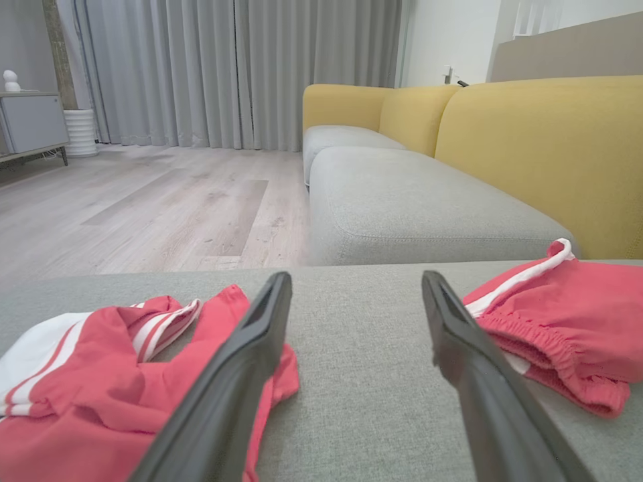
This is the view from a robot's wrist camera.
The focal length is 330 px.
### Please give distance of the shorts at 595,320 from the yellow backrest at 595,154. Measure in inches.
Approximately 25.9 inches.

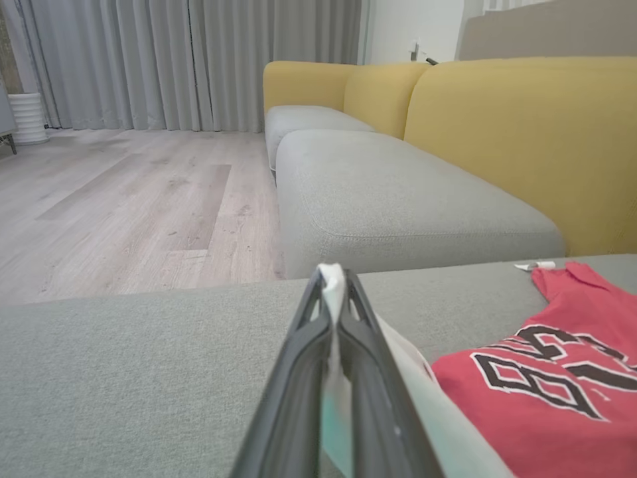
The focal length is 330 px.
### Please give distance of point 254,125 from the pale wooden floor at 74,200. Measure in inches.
Approximately 84.1 inches.

